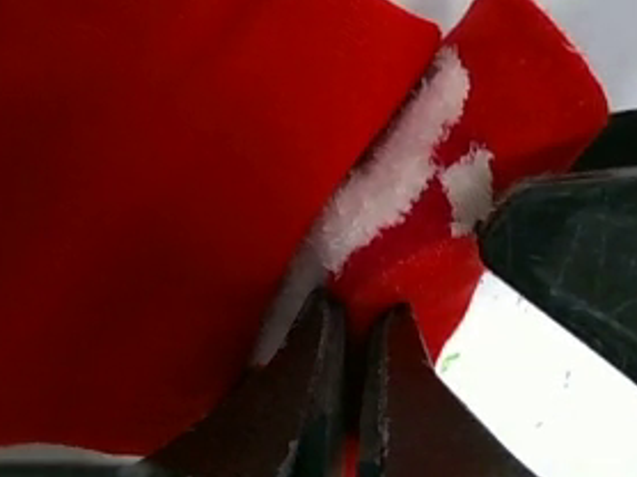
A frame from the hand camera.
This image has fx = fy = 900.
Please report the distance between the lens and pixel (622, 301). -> Approximately 11.5 centimeters.
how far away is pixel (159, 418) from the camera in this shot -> Depth: 13.2 centimeters.
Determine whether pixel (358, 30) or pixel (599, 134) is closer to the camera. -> Pixel (358, 30), by the look of it.
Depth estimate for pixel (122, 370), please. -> It's about 12.5 centimeters away.
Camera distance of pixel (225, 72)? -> It's 12.4 centimeters away.
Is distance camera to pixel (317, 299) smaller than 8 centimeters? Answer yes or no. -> no
